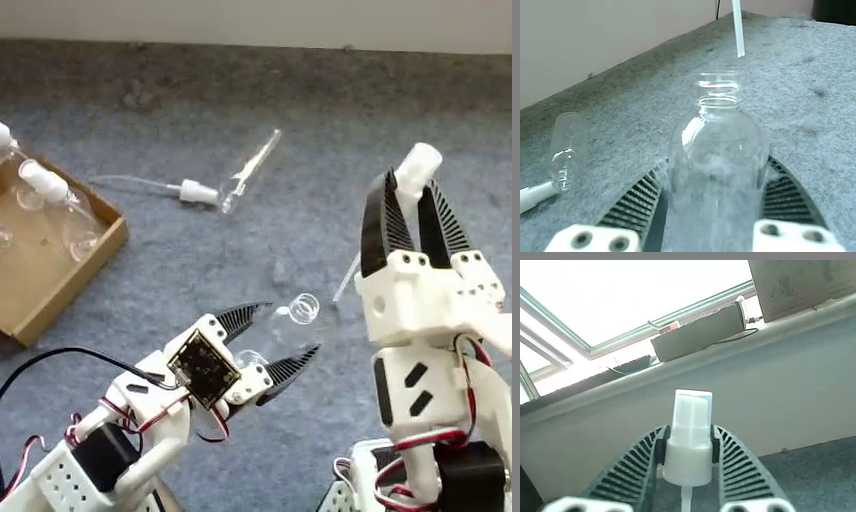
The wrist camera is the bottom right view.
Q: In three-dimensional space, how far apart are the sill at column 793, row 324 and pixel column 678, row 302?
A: approx. 0.556 metres
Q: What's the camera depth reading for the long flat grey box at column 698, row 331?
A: approx. 0.417 metres
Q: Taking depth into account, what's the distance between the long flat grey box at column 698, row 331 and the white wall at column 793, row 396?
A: approx. 0.226 metres
